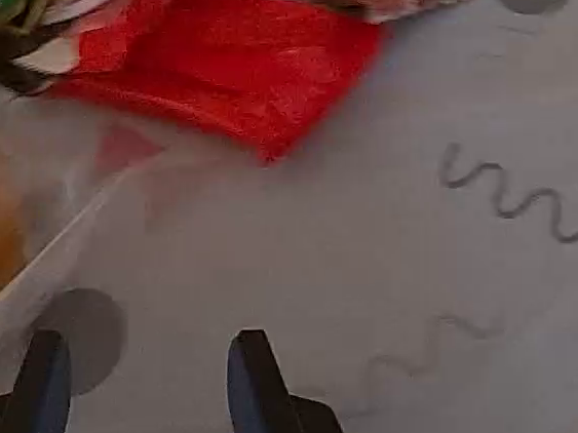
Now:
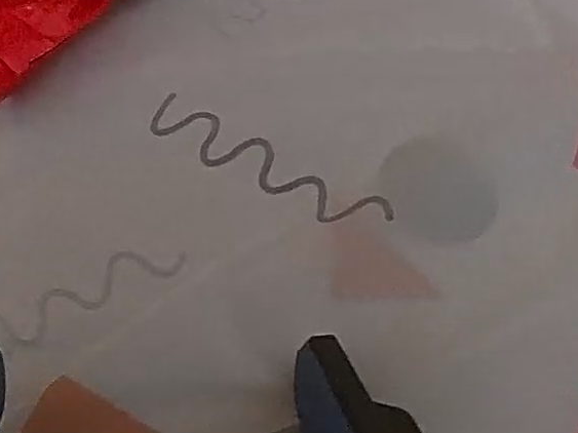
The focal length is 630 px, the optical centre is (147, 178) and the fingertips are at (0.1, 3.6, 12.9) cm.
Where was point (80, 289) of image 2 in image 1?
[404, 355]
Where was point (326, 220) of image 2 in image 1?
out of view
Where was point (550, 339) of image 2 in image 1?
out of view
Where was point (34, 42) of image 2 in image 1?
[306, 90]
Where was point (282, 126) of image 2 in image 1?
[562, 174]
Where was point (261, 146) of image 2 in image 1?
[549, 196]
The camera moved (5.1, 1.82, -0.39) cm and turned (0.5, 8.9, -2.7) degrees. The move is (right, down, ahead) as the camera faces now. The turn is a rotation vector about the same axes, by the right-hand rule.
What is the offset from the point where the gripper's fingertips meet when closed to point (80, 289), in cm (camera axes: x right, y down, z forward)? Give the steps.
In image 1: (404, 355)
Lens distortion: too large to triangulate
Depth ≈ 14.1 cm
Right of the camera = (x - centre x) * depth / focal length = (80 - 147) * 14.1 / 630 = -1.5 cm
Down from the camera = (y - centre y) * depth / focal length = (289 - 178) * 14.1 / 630 = 2.5 cm
From the fingertips = (right, down, depth) - fingertips = (-1.5, 2.5, 14.1) - (0.1, 3.6, 12.9) = (-1.6, -1.1, 1.2) cm
Is that point where the fingertips would close? maybe
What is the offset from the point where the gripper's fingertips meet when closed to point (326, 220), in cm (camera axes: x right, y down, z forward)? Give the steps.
In image 1: out of view, so can't triangulate
Depth ≈ 13.9 cm
Right of the camera ≈ 4.1 cm
Down from the camera ≈ 0.9 cm
From the fingertips = (right, down, depth) - fingertips = (4.1, 0.9, 13.9) - (0.1, 3.6, 12.9) = (4.0, -2.7, 1.0) cm
Is that point where the fingertips would close? no
